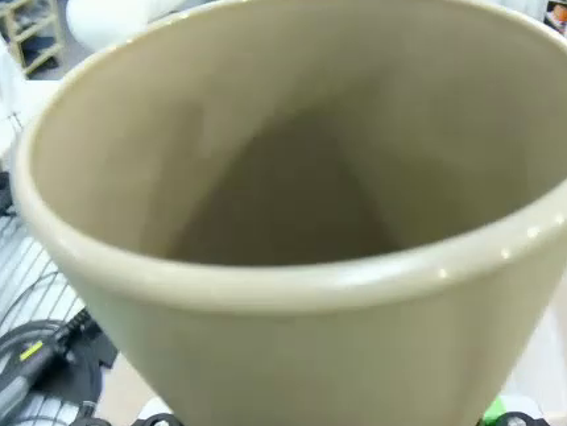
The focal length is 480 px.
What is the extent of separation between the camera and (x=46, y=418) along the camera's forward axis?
1.798 feet

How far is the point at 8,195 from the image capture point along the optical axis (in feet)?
2.609

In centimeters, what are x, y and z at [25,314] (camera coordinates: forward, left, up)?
(67.1, 40.9, -15.5)

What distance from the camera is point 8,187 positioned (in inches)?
31.59

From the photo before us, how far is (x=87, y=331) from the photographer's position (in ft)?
2.059

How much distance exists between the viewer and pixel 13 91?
2.712 feet

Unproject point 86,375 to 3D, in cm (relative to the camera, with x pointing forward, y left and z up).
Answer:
(58.6, 26.9, -21.4)

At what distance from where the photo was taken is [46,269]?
740mm

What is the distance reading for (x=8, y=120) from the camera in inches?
38.51

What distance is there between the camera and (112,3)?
643 millimetres

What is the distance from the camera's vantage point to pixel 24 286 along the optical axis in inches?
27.98
